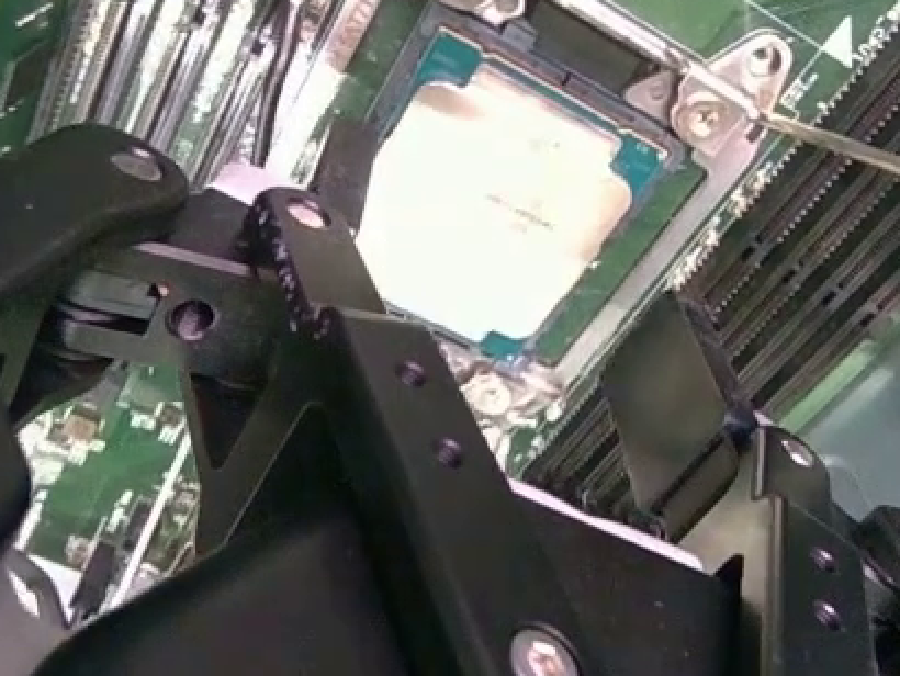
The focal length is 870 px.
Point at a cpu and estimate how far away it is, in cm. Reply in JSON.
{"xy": [490, 209], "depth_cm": 15.5}
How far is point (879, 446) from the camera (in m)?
0.175
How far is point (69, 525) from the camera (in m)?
0.213
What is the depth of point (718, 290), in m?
0.171
